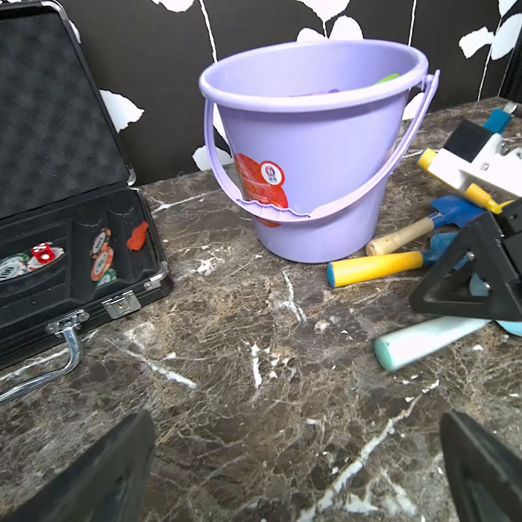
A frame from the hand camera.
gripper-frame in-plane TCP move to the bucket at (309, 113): 0.011m to the right, 0.078m up
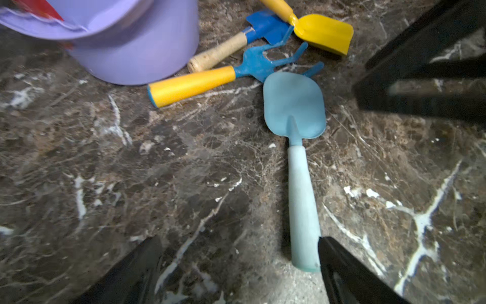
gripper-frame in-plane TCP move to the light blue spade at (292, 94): 0.066m to the right, 0.048m up
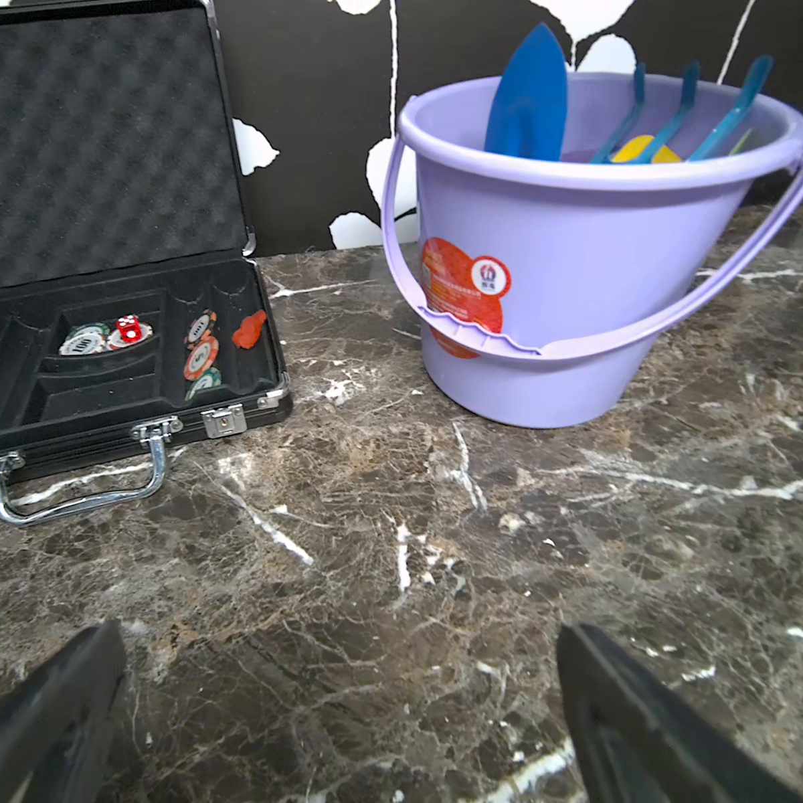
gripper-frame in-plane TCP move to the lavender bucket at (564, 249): 0.114m to the right, 0.045m up
